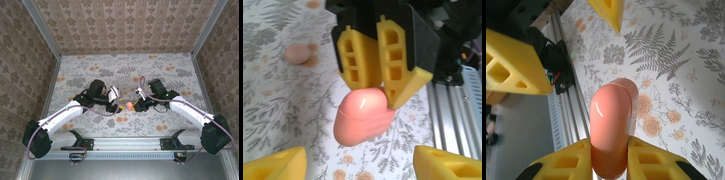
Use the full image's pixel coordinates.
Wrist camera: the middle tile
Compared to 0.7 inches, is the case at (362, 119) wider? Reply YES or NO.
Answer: YES
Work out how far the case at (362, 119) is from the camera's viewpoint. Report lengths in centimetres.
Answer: around 11.2 centimetres
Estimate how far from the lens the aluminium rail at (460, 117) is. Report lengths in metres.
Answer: around 0.327 metres
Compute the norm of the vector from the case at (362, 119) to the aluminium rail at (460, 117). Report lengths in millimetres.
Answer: around 294 millimetres
